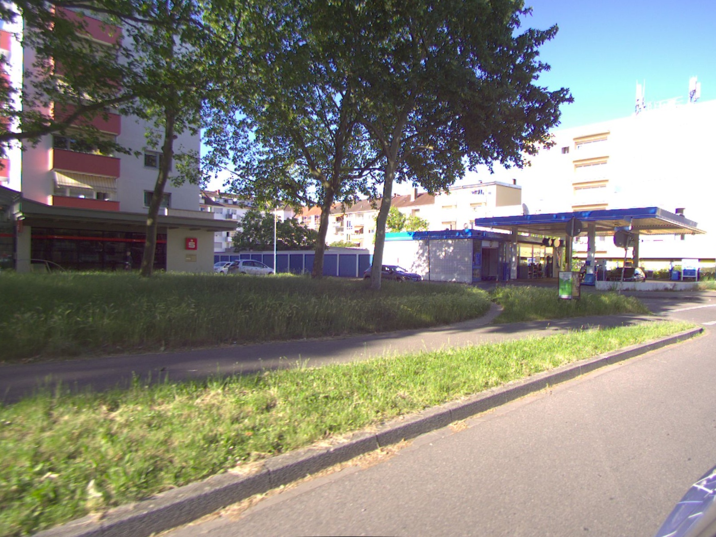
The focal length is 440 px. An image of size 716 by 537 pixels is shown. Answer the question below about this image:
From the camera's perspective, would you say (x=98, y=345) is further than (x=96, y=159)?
No

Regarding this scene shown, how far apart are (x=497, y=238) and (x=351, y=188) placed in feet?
55.5

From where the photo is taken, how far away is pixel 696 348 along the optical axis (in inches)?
333

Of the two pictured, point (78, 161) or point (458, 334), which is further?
point (78, 161)

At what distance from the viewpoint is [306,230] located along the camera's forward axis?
63.3 m

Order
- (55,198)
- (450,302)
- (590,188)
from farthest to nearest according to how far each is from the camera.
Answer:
(590,188)
(55,198)
(450,302)

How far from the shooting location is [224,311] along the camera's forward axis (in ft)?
27.6

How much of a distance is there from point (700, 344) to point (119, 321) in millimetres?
10714

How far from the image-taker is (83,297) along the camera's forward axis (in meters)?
8.90

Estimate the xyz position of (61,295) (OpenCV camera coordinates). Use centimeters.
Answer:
(-599, 52, 890)

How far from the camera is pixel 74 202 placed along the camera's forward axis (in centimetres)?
2707

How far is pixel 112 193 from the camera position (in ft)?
97.9

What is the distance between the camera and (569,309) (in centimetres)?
1300

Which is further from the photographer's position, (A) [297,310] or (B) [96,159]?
(B) [96,159]

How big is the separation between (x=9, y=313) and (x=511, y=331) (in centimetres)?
870

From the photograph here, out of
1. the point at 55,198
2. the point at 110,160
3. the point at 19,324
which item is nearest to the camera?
the point at 19,324

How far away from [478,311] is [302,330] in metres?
5.85

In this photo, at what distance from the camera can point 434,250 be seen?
37609 mm

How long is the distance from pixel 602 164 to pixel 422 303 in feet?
195

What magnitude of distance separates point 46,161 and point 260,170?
14.1m

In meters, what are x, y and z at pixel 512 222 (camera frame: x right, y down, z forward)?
(12.99, -3.73, 37.52)

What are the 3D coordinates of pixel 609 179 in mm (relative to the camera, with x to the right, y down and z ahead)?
(32911, -11195, 58600)

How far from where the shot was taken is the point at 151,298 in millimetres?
9017
